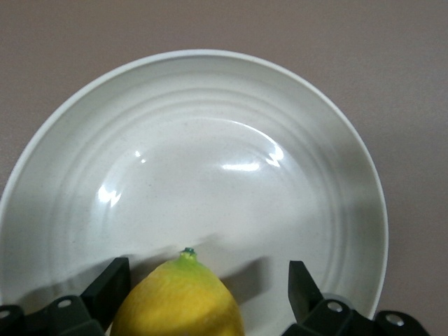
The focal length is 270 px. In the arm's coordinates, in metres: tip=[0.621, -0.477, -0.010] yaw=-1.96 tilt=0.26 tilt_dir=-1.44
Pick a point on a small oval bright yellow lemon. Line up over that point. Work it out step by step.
Small oval bright yellow lemon: pixel (178, 297)
Spot straight below the gripper: (209, 273)
Offset right in the image ≈ -0.020 m
Offset up in the image ≈ 0.007 m, after correcting for the viewing angle (in raw pixels, the point is below the landing spot)
Image right, in the arm's axes = (cos(yaw), sin(yaw)) = (cos(-1.96), sin(-1.96)) = (-0.379, -0.925)
Image up, in the arm's axes = (-sin(yaw), cos(yaw)) = (0.925, -0.379)
Move = offset right * image right + offset up * image up = -0.020 * (-0.379, -0.925) + 0.007 * (0.925, -0.379) = (0.014, 0.016) m
New position = tip + move = (0.621, -0.477) + (0.014, 0.016) = (0.635, -0.461) m
Length of the move = sqrt(0.014^2 + 0.016^2) = 0.021 m
Lined up already (within 0.02 m)? 0.021 >= 0.02, so no
